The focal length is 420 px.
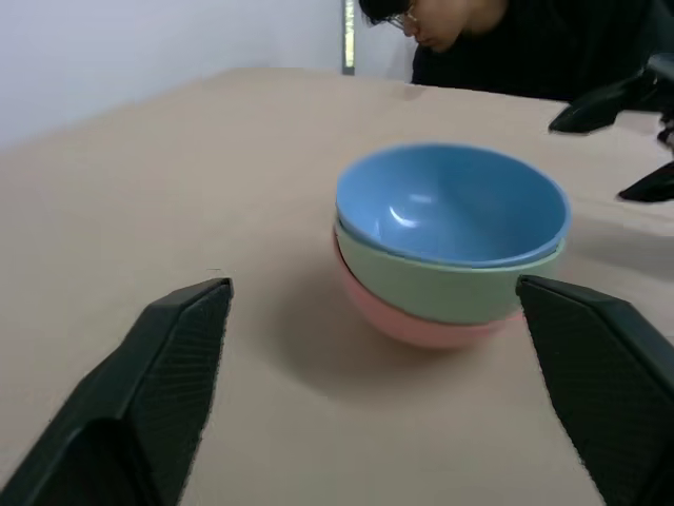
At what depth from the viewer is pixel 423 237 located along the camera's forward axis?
285 mm

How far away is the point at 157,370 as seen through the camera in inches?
2.47

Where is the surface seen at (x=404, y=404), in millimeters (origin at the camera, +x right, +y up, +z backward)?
(37, -82, -226)

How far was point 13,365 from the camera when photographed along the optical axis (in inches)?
10.33

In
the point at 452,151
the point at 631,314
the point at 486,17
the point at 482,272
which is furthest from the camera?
the point at 486,17

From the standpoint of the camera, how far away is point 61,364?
261 mm

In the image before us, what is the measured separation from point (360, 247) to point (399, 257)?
0.083ft

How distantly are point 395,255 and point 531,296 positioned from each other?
0.344 feet

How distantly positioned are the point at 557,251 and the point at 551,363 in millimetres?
146

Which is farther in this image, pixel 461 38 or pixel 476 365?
pixel 461 38

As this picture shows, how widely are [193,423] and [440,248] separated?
228 mm

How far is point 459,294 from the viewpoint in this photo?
0.20m

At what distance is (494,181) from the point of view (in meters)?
0.28

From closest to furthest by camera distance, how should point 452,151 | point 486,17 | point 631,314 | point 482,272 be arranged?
point 631,314, point 482,272, point 452,151, point 486,17

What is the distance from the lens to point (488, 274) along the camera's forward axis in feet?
0.63

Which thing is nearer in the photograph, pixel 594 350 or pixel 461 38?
pixel 594 350

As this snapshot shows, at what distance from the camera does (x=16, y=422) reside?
9.08 inches

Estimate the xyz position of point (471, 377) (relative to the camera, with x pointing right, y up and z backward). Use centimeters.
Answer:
(7.6, -7.1, -23.7)

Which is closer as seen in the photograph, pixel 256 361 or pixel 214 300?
pixel 214 300

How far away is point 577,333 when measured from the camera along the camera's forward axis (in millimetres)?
77

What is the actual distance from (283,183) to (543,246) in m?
0.29

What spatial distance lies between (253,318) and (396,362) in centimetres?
10.1

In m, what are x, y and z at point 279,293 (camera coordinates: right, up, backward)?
(-0.042, -0.028, -0.301)
